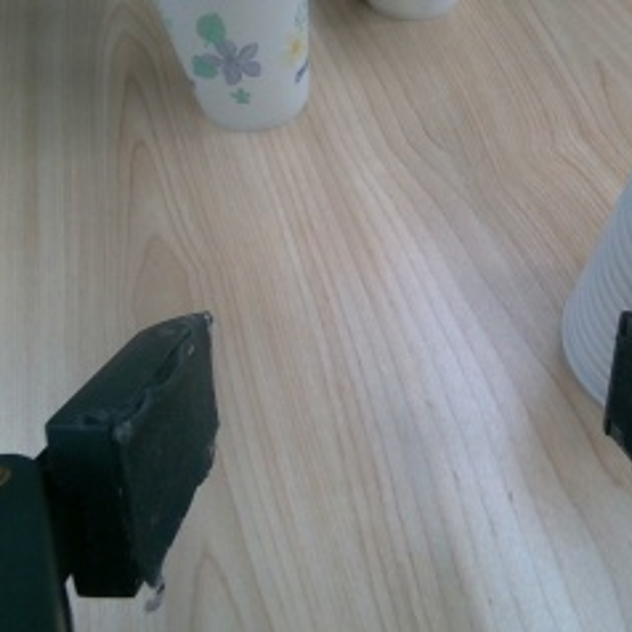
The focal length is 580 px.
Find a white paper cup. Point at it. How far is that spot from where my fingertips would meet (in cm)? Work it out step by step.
Where the fingertips would meet: at (410, 351), depth ≈ 11.2 cm
White paper cup: at (240, 38), depth ≈ 22.6 cm
Ahead = object depth − fingertip depth = 22.6 − 11.2 = 11.4 cm
Right of the fingertips ≈ -5.8 cm
Down from the fingertips ≈ -11.6 cm
Total distance = √(ahead² + right² + down²) = √(11.4² + (-5.8)² + (-11.6)²) = 17.3 cm
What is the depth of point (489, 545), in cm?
17.3
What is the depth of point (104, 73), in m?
0.292
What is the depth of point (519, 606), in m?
0.164
